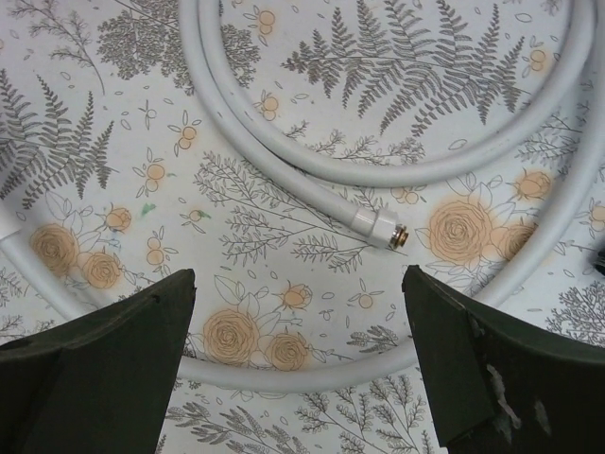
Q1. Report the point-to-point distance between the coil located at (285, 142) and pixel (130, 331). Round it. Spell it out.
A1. eighteen centimetres

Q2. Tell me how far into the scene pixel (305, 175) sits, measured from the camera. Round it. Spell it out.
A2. twenty-five centimetres

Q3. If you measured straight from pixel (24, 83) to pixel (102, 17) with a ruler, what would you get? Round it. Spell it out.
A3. eight centimetres

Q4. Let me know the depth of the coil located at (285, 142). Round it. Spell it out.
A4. twenty-five centimetres

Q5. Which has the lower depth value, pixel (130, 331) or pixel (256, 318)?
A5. pixel (130, 331)

